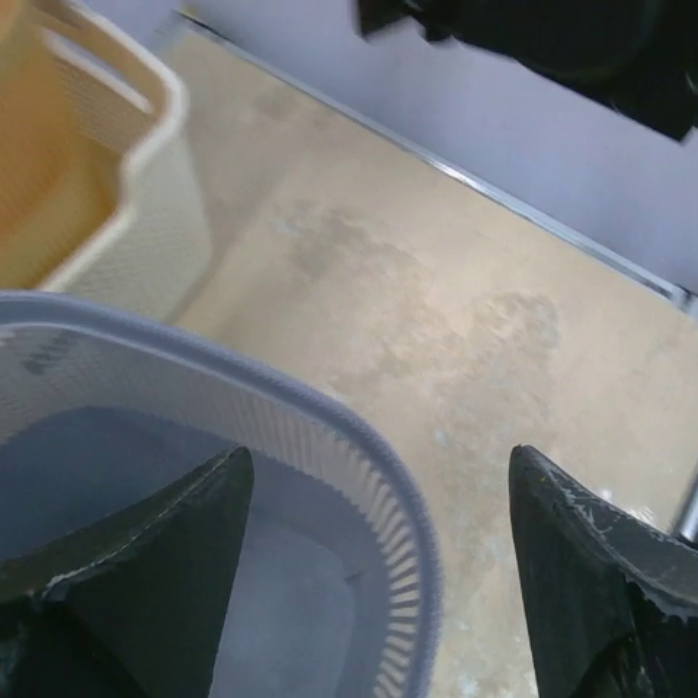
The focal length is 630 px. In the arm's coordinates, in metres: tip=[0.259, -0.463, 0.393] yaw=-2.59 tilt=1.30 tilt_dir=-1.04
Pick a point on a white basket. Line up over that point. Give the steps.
White basket: pixel (134, 269)
Spot straight below the gripper: (362, 599)
Offset right in the image ≈ -0.179 m
Offset up in the image ≈ 0.216 m
Image right, in the arm's axes = (cos(yaw), sin(yaw)) = (cos(-2.59), sin(-2.59)) = (-0.852, -0.524)
Image up, in the arm's axes = (-sin(yaw), cos(yaw)) = (0.524, -0.852)
Move = offset right × image right + offset up × image up = -0.179 × (-0.852, -0.524) + 0.216 × (0.524, -0.852) = (0.266, -0.090) m
Target = tip + move = (0.259, -0.463) + (0.266, -0.090) = (0.525, -0.553) m
Length of the move = √(0.266² + (-0.090)²) = 0.281 m
Lined up already (within 0.02 m)? 0.281 ≥ 0.02, so no
